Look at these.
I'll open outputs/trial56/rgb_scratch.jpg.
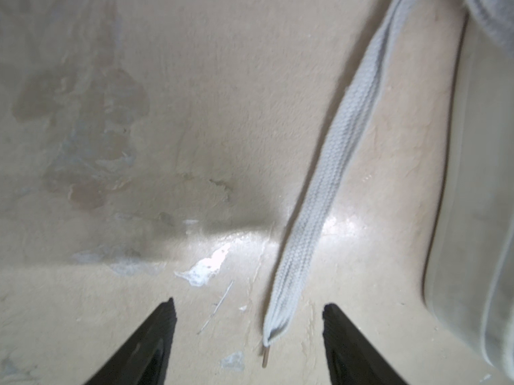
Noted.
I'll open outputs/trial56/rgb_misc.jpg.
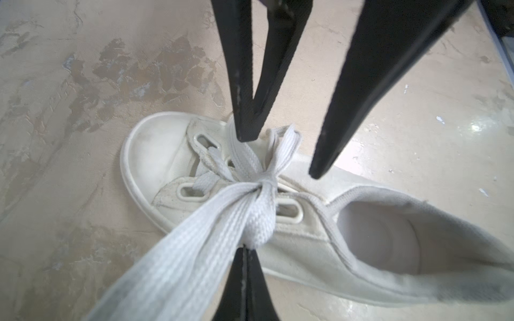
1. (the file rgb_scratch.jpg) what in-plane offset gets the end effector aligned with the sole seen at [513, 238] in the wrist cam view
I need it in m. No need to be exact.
0.11 to the right / 0.03 up
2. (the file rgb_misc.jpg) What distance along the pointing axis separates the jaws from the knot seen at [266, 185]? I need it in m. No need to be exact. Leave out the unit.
0.02
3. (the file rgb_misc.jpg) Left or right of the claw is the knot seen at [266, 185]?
right
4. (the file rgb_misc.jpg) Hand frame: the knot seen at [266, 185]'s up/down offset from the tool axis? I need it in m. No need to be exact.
0.03 up
